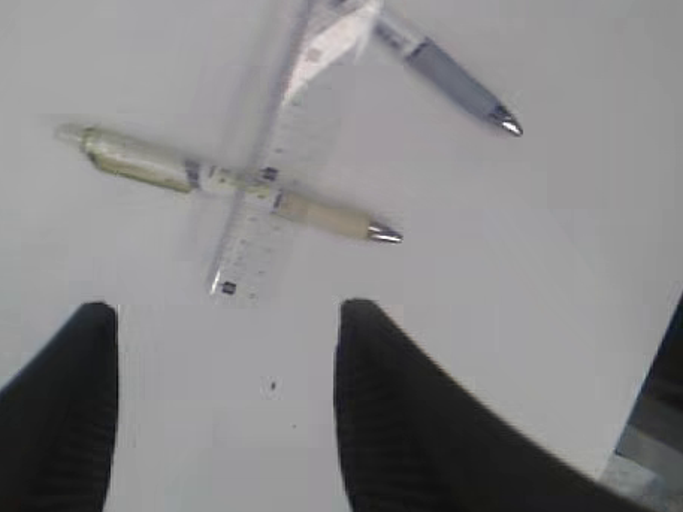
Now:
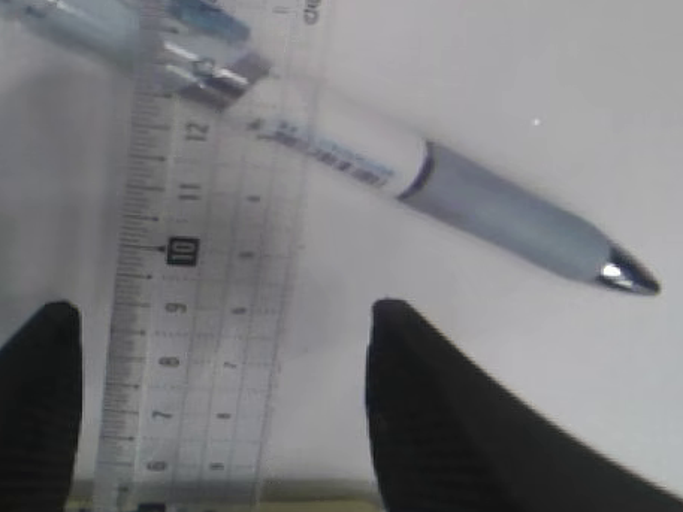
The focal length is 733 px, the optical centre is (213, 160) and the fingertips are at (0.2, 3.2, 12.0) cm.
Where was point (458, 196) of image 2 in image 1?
[431, 60]
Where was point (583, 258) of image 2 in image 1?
[483, 105]
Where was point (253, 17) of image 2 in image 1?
out of view
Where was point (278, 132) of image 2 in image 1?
[362, 15]
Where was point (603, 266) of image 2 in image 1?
[492, 110]
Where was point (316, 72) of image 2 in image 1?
out of view
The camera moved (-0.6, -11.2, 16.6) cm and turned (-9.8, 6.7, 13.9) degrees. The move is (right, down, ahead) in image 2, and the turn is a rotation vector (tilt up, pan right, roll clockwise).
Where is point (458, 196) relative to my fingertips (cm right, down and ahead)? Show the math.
Same point in image 1: (431, 60)
Lens distortion: small
Corrected for the turn = (431, 60) rotated by (9.8, -6.7, -13.9) degrees = (303, -108)
Parallax in y = -108 - 196 = -304 px
Pixels from centre = -108 - 160 = -268 px
Depth = (focal length * move down - pixels from centre * move ahead) / parallax = (733 * (-11.2) - (-268) * 16.6) / (-304) = (-8209.6 - (-4448.8)) / (-304) = -3760.8 / (-304) = 12.4 cm
Right of the camera = (x - centre x) * depth / focal length = (458 - 213) * 12.4 / 733 = 4.1 cm
Down from the camera = (y - centre y) * depth / focal length = (196 - 160) * 12.4 / 733 = 0.6 cm
From the fingertips = (right, down, depth) - fingertips = (4.1, 0.6, 12.4) - (0.2, 3.2, 12.0) = (3.9, -2.6, 0.4) cm
Between the fingers? no
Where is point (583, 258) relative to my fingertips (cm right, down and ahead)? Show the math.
Same point in image 1: (483, 105)
Lens distortion: small
Corrected for the turn = (483, 105) rotated by (9.8, -6.7, -13.9) degrees = (361, -73)
Parallax in y = -73 - 258 = -331 px
Pixels from centre = -73 - 160 = -233 px
Depth = (focal length * move down - pixels from centre * move ahead) / parallax = (733 * (-11.2) - (-233) * 16.6) / (-331) = (-8209.6 - (-3867.8)) / (-331) = -4341.8 / (-331) = 13.1 cm
Right of the camera = (x - centre x) * depth / focal length = (583 - 213) * 13.1 / 733 = 6.6 cm
Down from the camera = (y - centre y) * depth / focal length = (258 - 160) * 13.1 / 733 = 1.8 cm
From the fingertips = (right, down, depth) - fingertips = (6.6, 1.8, 13.1) - (0.2, 3.2, 12.0) = (6.4, -1.4, 1.1) cm
Between the fingers? no
